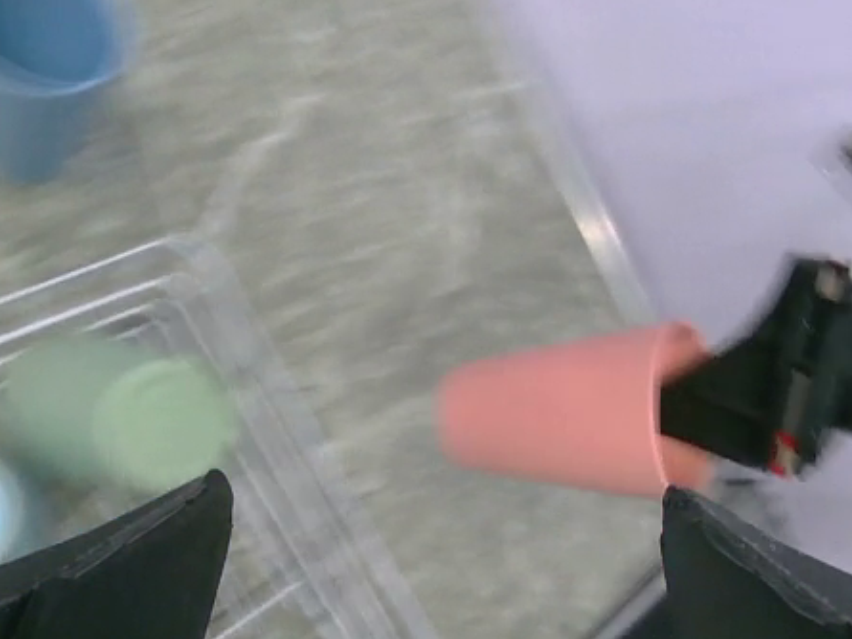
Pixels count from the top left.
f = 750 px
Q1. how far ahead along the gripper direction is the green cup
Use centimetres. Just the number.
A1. 12.0

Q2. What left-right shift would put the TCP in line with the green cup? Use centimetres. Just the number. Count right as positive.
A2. -15.8

